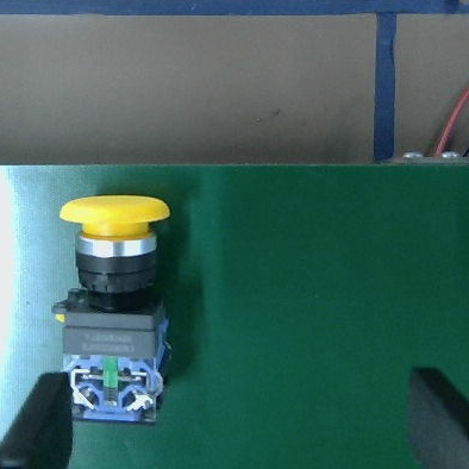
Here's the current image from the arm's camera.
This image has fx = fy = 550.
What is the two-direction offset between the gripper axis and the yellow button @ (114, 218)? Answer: left by 1.7 inches; up by 1.5 inches
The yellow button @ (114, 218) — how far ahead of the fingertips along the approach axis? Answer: 2.1 inches
